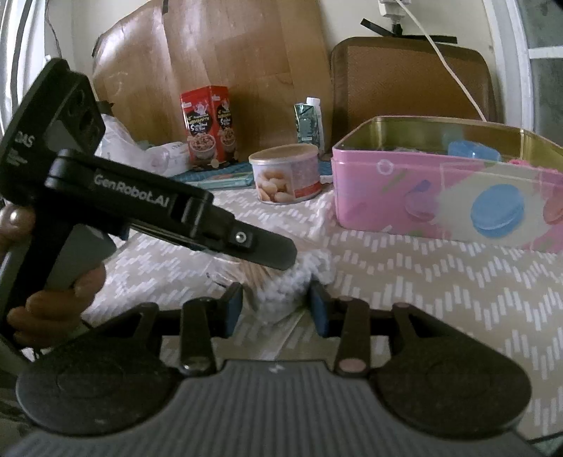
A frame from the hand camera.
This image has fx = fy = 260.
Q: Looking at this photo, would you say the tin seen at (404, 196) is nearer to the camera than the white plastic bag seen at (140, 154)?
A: yep
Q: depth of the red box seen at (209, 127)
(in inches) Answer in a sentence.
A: The depth is 20.1 in.
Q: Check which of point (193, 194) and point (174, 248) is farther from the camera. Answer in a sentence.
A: Point (174, 248) is the more distant one.
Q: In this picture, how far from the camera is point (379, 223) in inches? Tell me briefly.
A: About 8.0 in from the camera.
